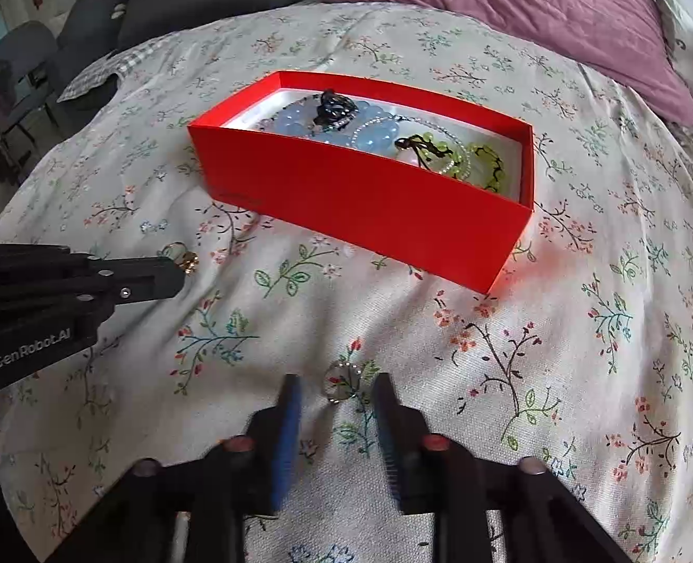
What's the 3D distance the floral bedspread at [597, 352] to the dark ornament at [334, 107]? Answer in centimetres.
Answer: About 19.7 centimeters
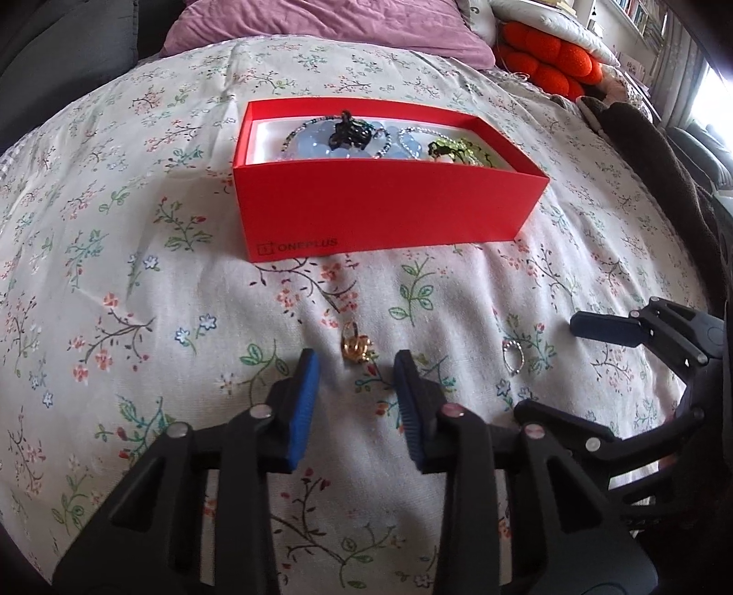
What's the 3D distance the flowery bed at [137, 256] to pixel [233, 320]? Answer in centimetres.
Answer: About 7.5 centimeters
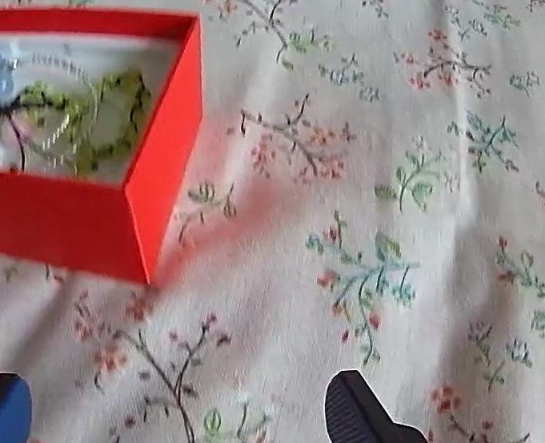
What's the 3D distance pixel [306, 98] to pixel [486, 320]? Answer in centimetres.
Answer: About 13.0 centimeters
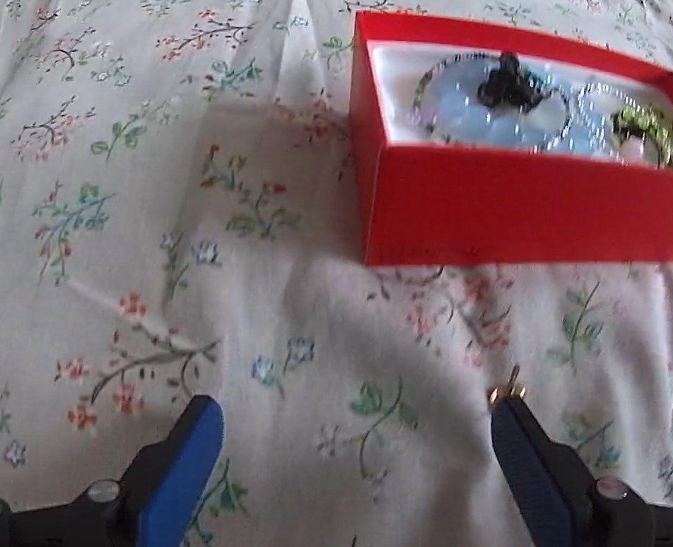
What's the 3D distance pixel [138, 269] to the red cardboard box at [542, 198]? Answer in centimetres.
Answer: About 14.2 centimeters
